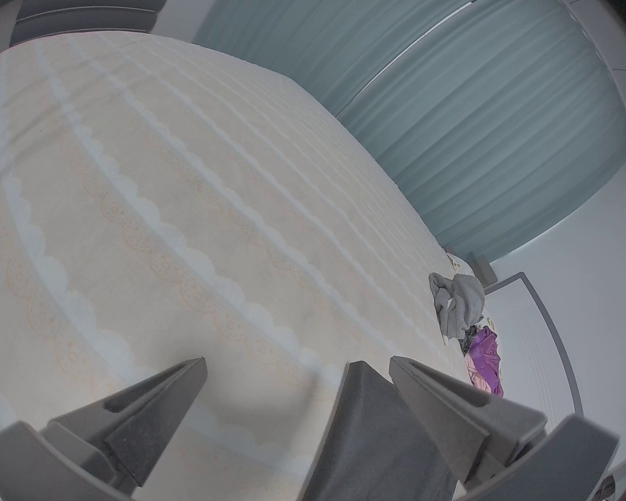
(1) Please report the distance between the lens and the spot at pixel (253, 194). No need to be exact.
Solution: Roughly 8in.
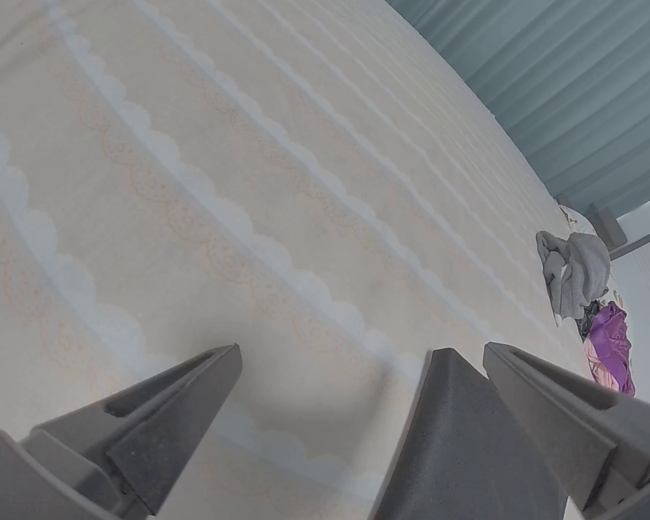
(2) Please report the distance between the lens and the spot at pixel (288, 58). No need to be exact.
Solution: Roughly 9in.
